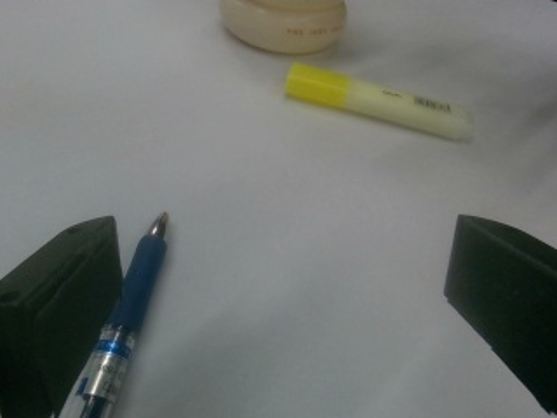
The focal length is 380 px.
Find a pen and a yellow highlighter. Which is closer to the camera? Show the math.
Pen: pixel (101, 380), depth ≈ 11.5 cm
Yellow highlighter: pixel (319, 86), depth ≈ 24.1 cm
Compare the depths: 11.5 < 24.1
Closer to the camera: pen
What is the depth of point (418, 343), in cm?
14.6
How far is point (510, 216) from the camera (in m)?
0.20
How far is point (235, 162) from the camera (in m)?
0.20
